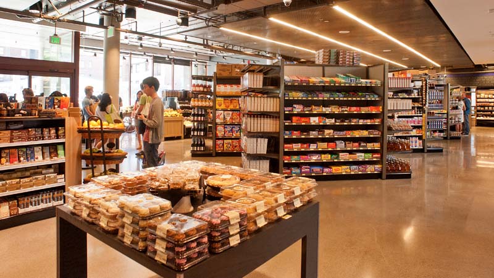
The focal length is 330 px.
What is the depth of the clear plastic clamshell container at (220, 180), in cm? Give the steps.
Opposite edges: (205, 182), (240, 179)
Actual size ≈ 24.1 cm
Apparent size = sqrt((240 - 205)^2 + (182 - 179)^2) = 35 px
Distance = focal length * actual size / apparent size = 330 * 24.1 / 35 = 227.2 cm
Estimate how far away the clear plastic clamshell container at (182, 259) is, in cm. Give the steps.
Opposite edges: (147, 255), (209, 255)
Actual size ≈ 26.3 cm
Apparent size = 209 - 147 = 62 px
Distance = focal length * actual size / apparent size = 330 * 26.3 / 62 = 140.0 cm
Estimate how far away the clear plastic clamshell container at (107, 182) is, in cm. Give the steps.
Opposite edges: (90, 180), (123, 182)
Actual size ≈ 22.1 cm
Apparent size = sqrt((123 - 90)^2 + (182 - 180)^2) = 33 px
Distance = focal length * actual size / apparent size = 330 * 22.1 / 33 = 221.0 cm
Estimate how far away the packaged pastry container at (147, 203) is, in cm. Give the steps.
Opposite edges: (118, 207), (170, 202)
Actual size ≈ 26.2 cm
Apparent size = sqrt((170 - 118)^2 + (207 - 202)^2) = 52 px
Distance = focal length * actual size / apparent size = 330 * 26.2 / 52 = 166.3 cm
